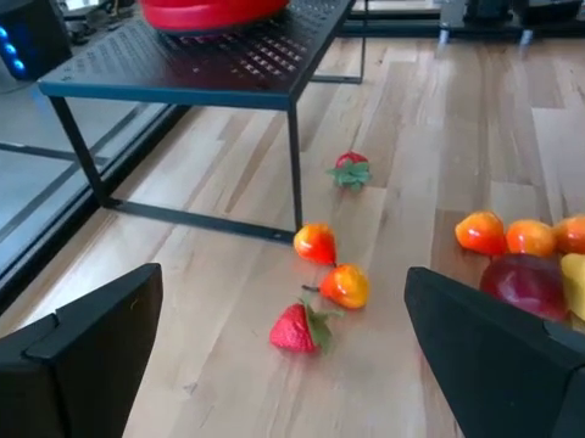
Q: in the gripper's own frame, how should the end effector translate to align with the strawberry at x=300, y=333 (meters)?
0.02 to the right, then 0.10 down
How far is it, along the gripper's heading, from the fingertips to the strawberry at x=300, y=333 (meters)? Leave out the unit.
0.12
